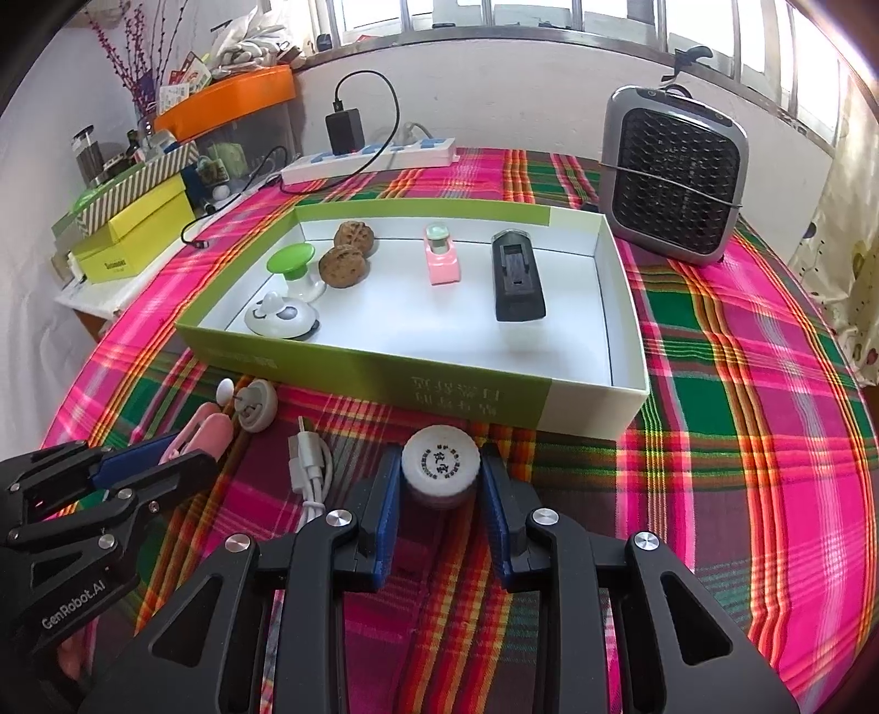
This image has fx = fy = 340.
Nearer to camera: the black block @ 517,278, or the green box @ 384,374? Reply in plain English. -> The green box is the nearer one.
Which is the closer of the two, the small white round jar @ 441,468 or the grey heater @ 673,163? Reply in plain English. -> The small white round jar is in front.
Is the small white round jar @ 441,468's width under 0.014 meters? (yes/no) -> no
